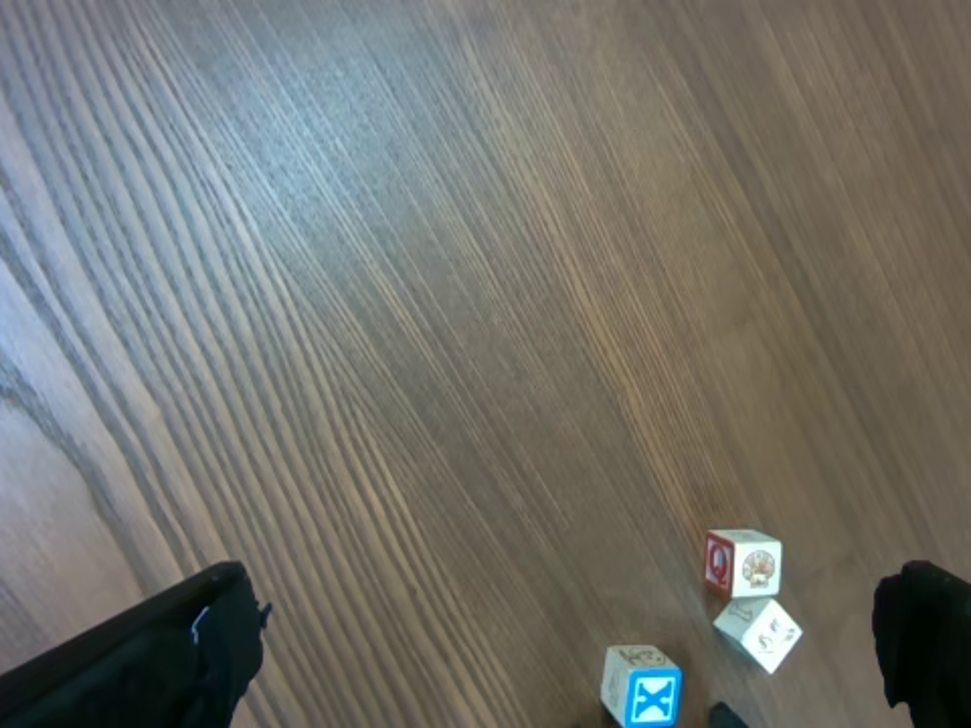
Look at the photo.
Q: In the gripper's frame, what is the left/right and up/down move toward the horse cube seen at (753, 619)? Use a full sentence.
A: Aligning the claw with the horse cube seen at (753, 619) in the end effector's frame takes 96 mm right and 209 mm down.
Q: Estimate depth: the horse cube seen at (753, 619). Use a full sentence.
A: Looking through the camera, the horse cube seen at (753, 619) is about 356 mm away.
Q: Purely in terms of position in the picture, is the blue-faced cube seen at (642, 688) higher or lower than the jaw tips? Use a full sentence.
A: In the picture, the blue-faced cube seen at (642, 688) appears lower than the jaw tips.
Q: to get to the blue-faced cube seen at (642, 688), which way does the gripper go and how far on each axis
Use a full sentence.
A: Along the gripper's own axes, the blue-faced cube seen at (642, 688) is offset from the fingertips by 33 mm right, 218 mm down and 153 mm forward.
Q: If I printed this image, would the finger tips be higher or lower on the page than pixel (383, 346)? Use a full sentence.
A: The finger tips are lower in the image.
